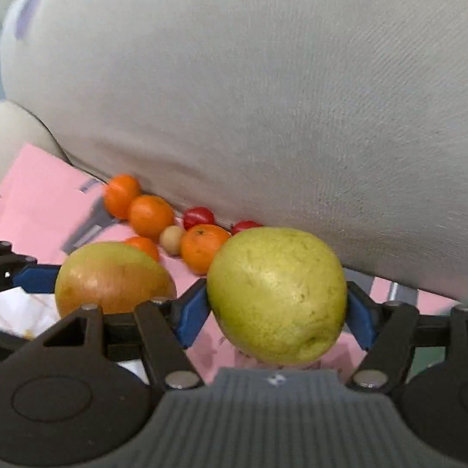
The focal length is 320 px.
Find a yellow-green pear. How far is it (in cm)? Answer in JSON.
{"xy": [278, 295], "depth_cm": 10.3}
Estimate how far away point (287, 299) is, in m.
0.10
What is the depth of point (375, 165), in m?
0.18
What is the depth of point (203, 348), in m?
0.21
